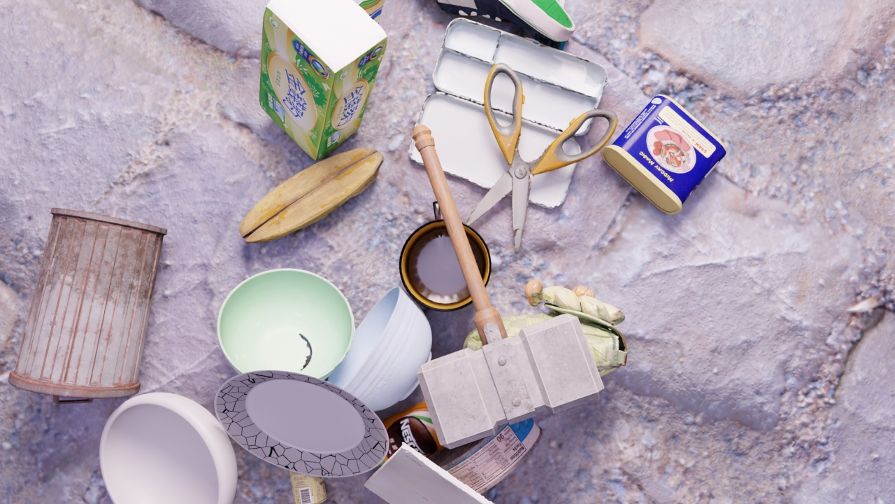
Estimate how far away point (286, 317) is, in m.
0.703
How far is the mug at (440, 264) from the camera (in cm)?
74.7
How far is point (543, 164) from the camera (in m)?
0.758
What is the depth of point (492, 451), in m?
0.694
